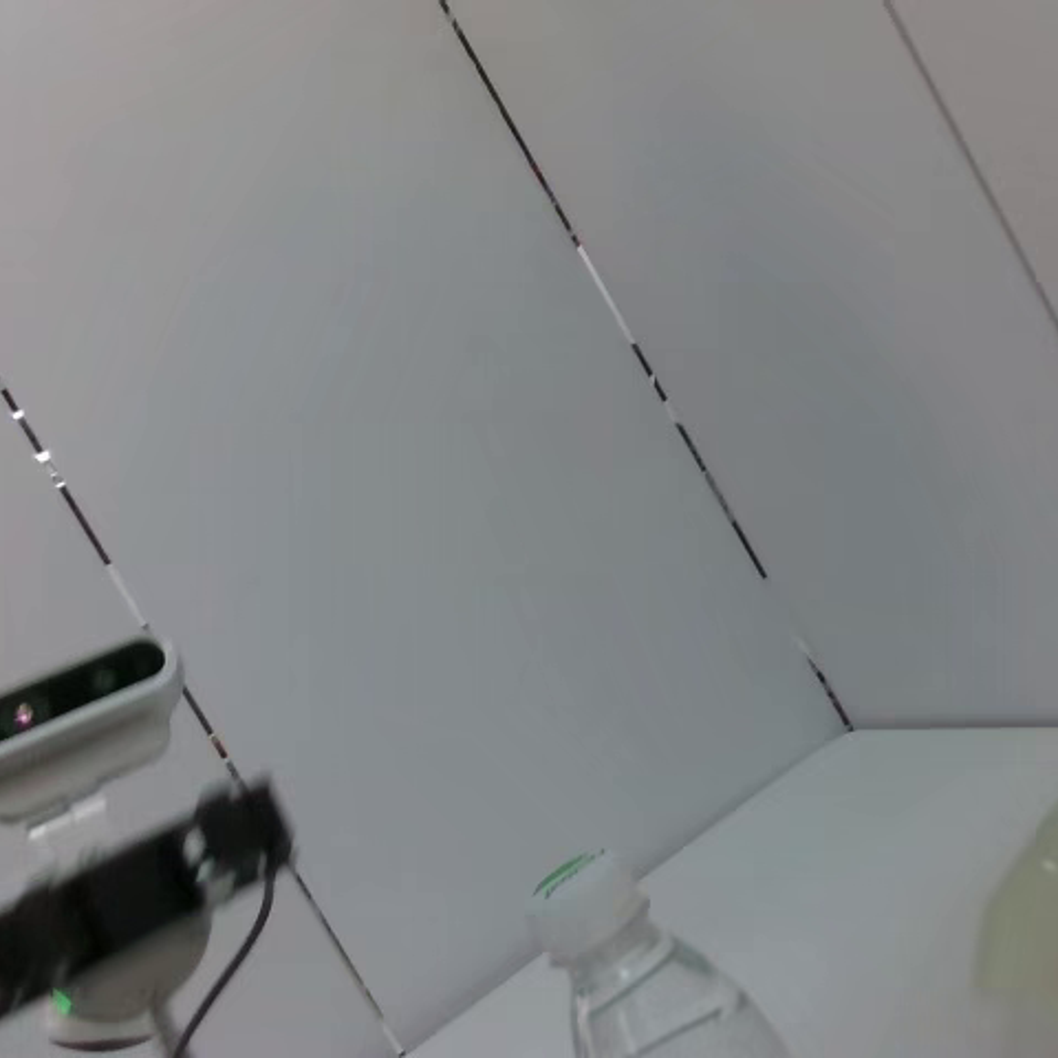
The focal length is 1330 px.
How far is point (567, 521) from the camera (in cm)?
97.9
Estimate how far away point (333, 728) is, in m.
0.904
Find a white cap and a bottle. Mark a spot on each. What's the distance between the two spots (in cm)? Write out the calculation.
White cap: pixel (591, 898), depth ≈ 37.4 cm
Bottle: pixel (649, 997), depth ≈ 37.7 cm
Offset in the image plane ≈ 3.2 cm
Depth offset = 37.7 - 37.4 = 0.3 cm
Straight-line distance = √(offset in the image plane² + depth offset²) = √(3.2² + 0.3²) = 3.2 cm
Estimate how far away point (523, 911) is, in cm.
93.7
